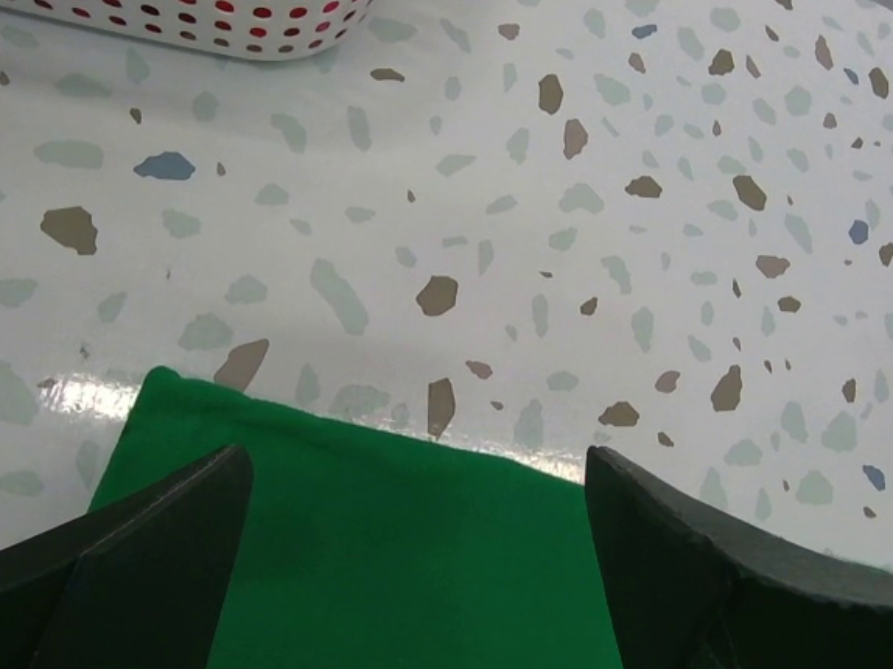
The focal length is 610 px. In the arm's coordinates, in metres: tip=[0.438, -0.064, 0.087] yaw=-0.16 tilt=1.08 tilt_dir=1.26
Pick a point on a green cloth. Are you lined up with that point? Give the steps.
Green cloth: pixel (416, 584)
Where the gripper would land if it went straight down: (367, 470)
Offset right in the picture ≈ 0.019 m
Offset up in the picture ≈ -0.040 m
Picture right, in the arm's axes = (cos(yaw), sin(yaw)) = (cos(-0.16), sin(-0.16)) = (0.987, -0.159)
Picture up, in the arm's axes = (-sin(yaw), cos(yaw)) = (0.159, 0.987)
Move = offset right * picture right + offset up * picture up = 0.019 * (0.987, -0.159) + (-0.040) * (0.159, 0.987) = (0.012, -0.043) m
New position = tip + move = (0.438, -0.064) + (0.012, -0.043) = (0.450, -0.107) m
Length of the move = sqrt(0.012^2 + (-0.043)^2) = 0.045 m
Lined up (within 0.02 m)? 0.045 >= 0.02, so no
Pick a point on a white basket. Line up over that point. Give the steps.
White basket: pixel (263, 21)
Where the gripper would land if it went straight down: (367, 470)
Offset right in the picture ≈ -0.045 m
Offset up in the picture ≈ 0.144 m
Picture right, in the arm's axes = (cos(yaw), sin(yaw)) = (cos(-0.16), sin(-0.16)) = (0.987, -0.159)
Picture up, in the arm's axes = (-sin(yaw), cos(yaw)) = (0.159, 0.987)
Move = offset right * picture right + offset up * picture up = -0.045 * (0.987, -0.159) + 0.144 * (0.159, 0.987) = (-0.022, 0.149) m
New position = tip + move = (0.438, -0.064) + (-0.022, 0.149) = (0.416, 0.085) m
Length of the move = sqrt((-0.022)^2 + 0.149^2) = 0.151 m
Lined up already (within 0.02 m)? 0.151 >= 0.02, so no
